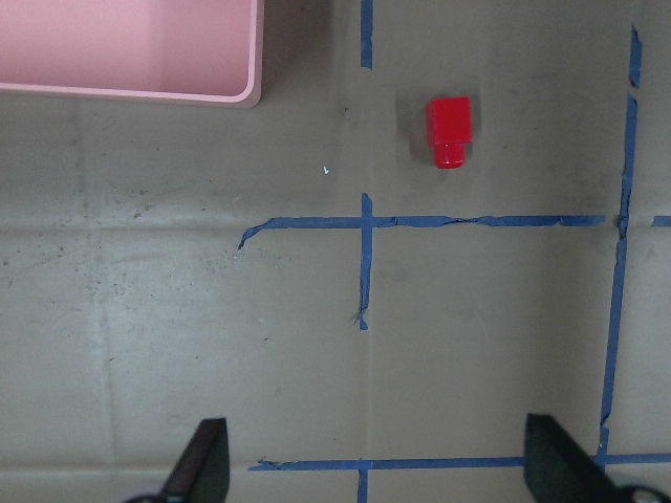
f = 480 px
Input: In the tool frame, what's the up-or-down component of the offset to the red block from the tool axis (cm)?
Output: Shift 14.9 cm up to line up.
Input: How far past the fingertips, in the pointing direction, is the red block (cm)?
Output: Roughly 25.8 cm.
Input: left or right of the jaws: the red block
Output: Hmm, right.
